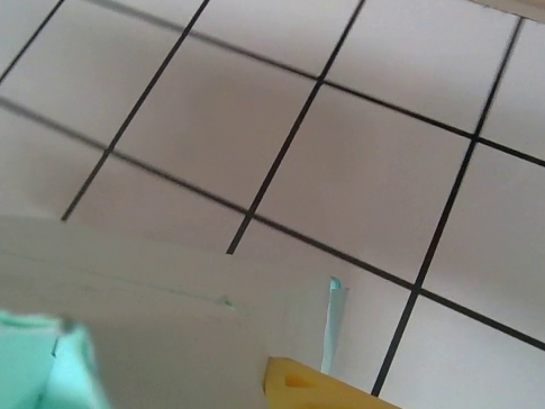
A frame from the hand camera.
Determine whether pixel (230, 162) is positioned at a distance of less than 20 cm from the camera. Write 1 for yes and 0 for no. 0
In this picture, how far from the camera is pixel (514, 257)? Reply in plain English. Looks like 24.3 cm.
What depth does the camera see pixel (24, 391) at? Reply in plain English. Maybe 21.9 cm.
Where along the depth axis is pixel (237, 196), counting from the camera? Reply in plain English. Approximately 26.1 cm.
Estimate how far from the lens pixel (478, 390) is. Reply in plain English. Somewhere near 21.9 cm.
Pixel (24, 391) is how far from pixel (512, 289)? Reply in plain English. My estimate is 26.1 cm.
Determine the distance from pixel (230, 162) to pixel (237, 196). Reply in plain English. Looks like 2.3 cm.
